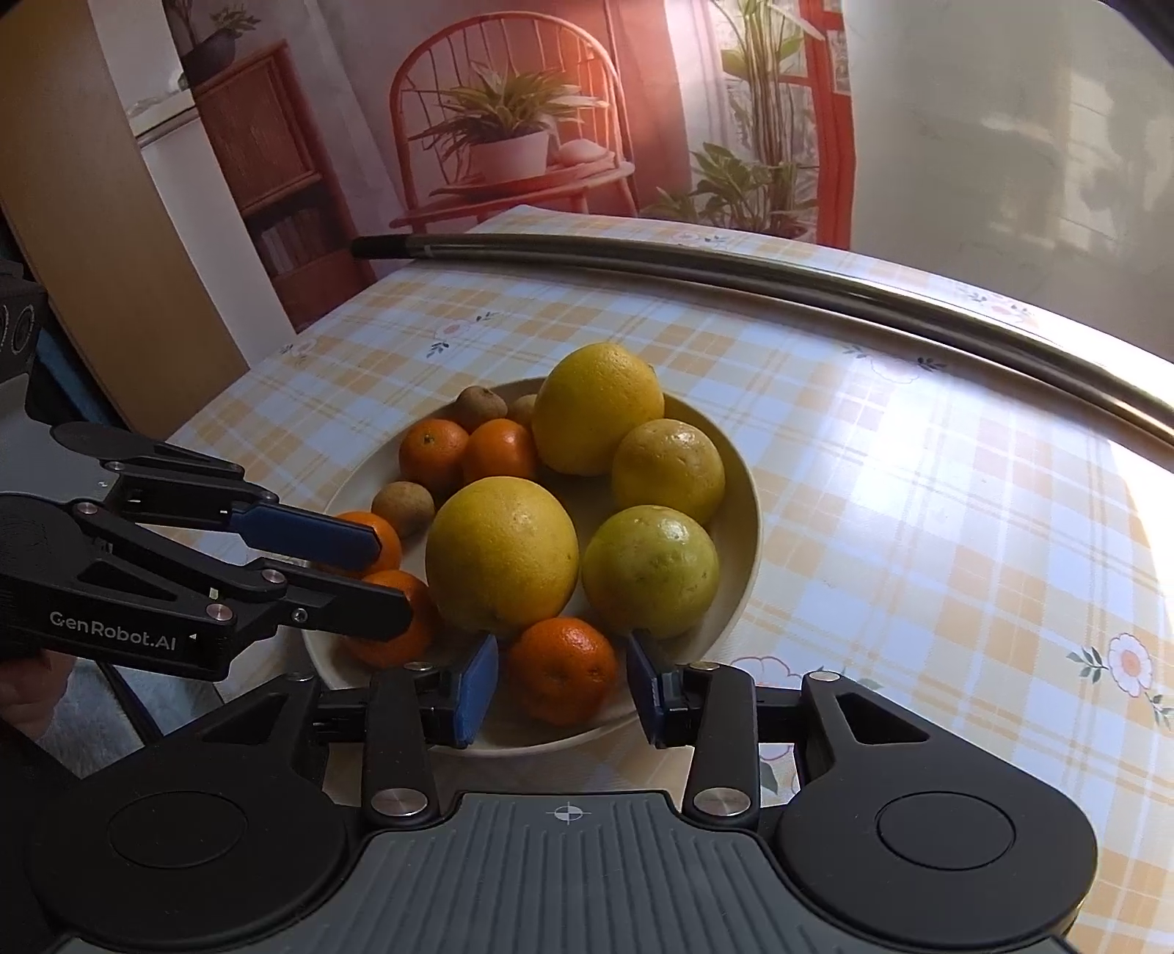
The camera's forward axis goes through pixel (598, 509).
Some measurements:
> With axes x right, y down, z forward, give the vector in centimetres that goes from the camera to the big lemon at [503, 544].
(-2.0, 1.1, 17.8)
> In centimetres, what is the displacement from the camera's optical center to the tangerine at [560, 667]? Use the axes x right, y down, z forward.
(-0.1, 4.5, 15.4)
